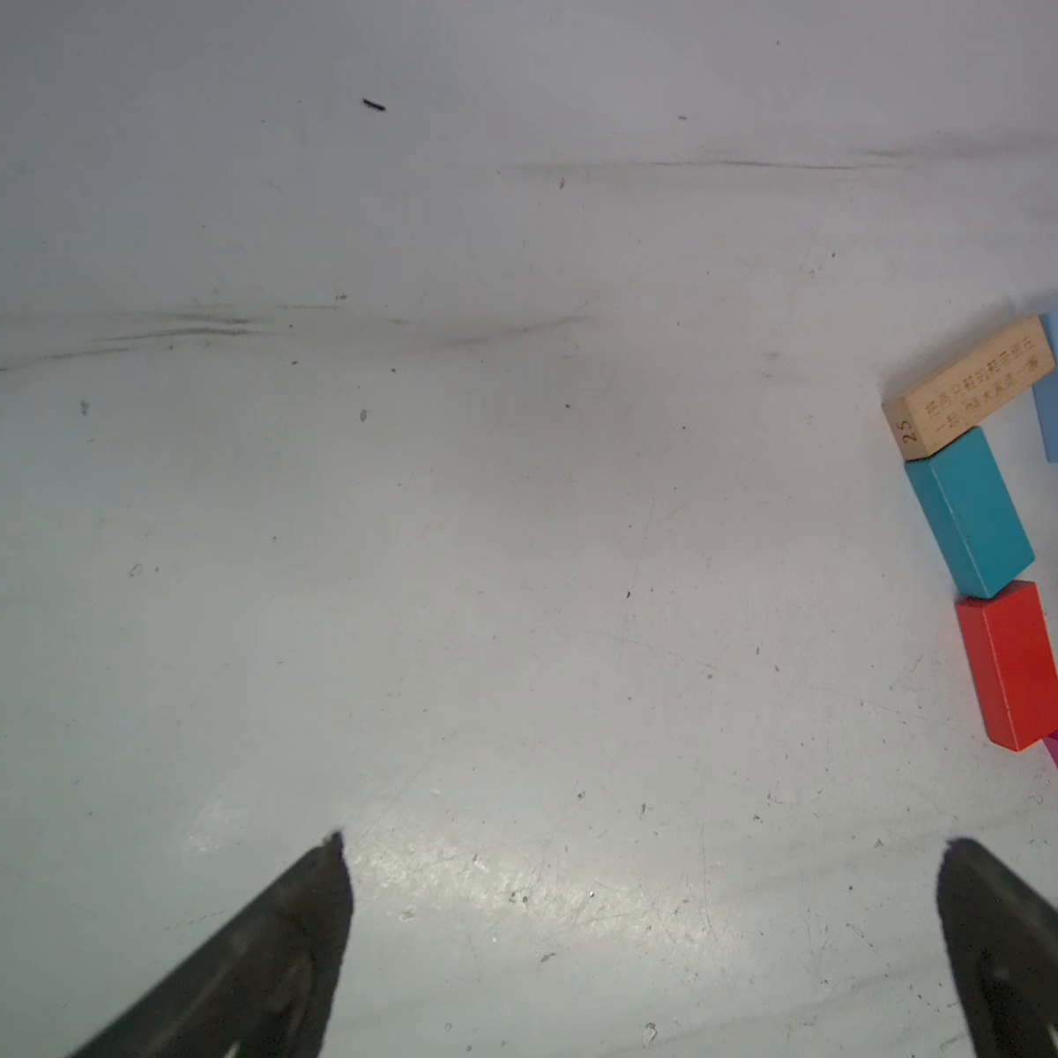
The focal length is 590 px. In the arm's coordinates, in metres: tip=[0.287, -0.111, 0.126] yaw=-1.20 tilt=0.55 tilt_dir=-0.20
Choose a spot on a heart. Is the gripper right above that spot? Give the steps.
Heart: at (967, 512)
Spot straight below the gripper: (513, 683)
Gap right in the picture ≈ 0.175 m
Gap up in the picture ≈ 0.052 m
Picture right, in the arm's axes = (cos(yaw), sin(yaw)) = (cos(-1.20), sin(-1.20)) = (0.362, -0.932)
Picture up, in the arm's axes = (-sin(yaw), cos(yaw)) = (0.932, 0.362)
Move = gap right × picture right + gap up × picture up = 0.175 × (0.362, -0.932) + 0.052 × (0.932, 0.362) = (0.112, -0.144) m
New position = tip + move = (0.287, -0.111) + (0.112, -0.144) = (0.399, -0.255) m
Length of the move = √(0.112² + (-0.144)²) = 0.182 m
Lined up (within 0.02 m)? 0.182 ≥ 0.02, so no
